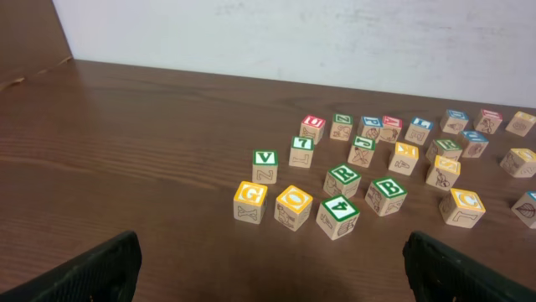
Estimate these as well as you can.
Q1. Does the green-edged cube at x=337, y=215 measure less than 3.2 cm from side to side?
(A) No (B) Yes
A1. A

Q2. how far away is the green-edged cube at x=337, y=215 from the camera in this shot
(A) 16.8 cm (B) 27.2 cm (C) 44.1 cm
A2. B

